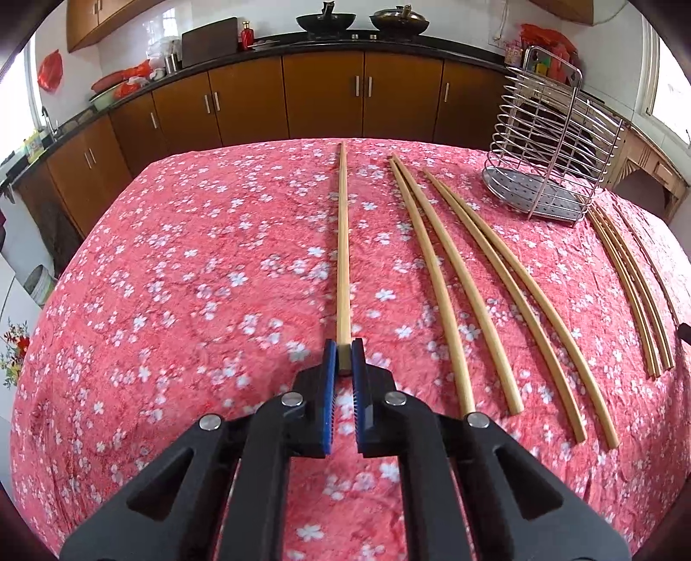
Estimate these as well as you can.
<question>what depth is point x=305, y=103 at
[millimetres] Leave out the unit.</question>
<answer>1062</answer>
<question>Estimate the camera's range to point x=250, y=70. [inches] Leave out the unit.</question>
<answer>35.1</answer>
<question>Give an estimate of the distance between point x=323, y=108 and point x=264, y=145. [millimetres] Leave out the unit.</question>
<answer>1035</answer>
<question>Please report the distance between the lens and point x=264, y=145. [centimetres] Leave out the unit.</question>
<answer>29.4</answer>
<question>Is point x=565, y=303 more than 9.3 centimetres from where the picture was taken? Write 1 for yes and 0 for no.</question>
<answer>1</answer>
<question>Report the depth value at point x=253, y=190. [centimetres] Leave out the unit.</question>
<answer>22.5</answer>
